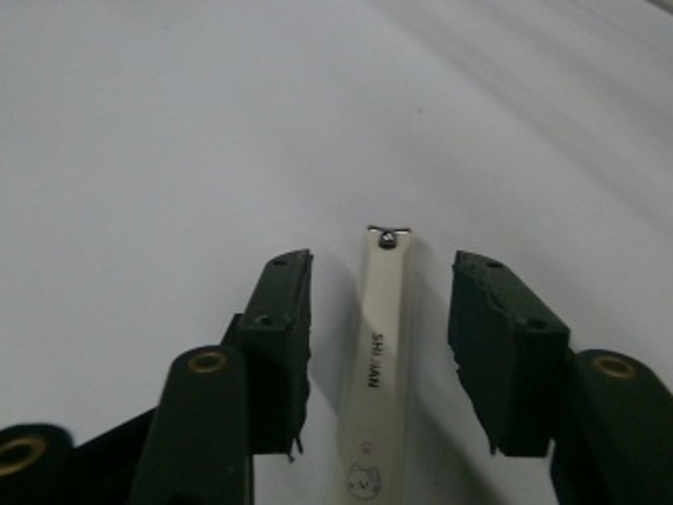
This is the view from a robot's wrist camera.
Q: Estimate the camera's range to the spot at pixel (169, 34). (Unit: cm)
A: 16.4 cm
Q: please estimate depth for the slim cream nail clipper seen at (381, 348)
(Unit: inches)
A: 3.6 in
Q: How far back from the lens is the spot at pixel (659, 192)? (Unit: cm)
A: 12.1 cm
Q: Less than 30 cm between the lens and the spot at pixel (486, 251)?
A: yes
